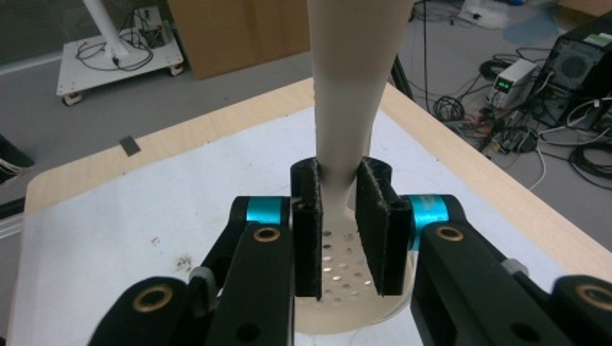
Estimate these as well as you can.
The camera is 308 mm above the work surface.
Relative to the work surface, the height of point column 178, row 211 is 0 mm.
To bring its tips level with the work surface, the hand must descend 219 mm.
